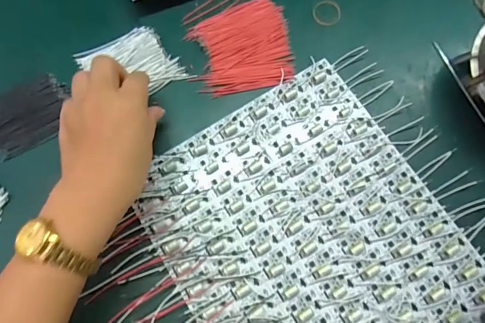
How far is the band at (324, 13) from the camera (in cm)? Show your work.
Opposite edges: (311, 13), (341, 13)
True span ≈ 3.1 cm
Span in the image = 341 - 311 = 30 px
Focal length ≈ 370 px
Distance from the camera = focal length * true span / span in the image = 370 * 3.1 / 30 = 38.2 cm
